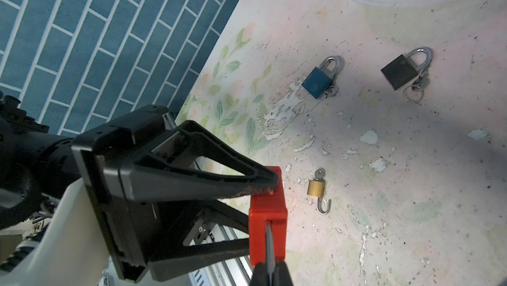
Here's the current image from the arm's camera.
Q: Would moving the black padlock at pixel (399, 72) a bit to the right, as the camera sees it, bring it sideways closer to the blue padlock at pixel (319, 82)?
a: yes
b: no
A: b
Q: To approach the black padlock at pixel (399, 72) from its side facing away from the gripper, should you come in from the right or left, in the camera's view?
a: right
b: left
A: a
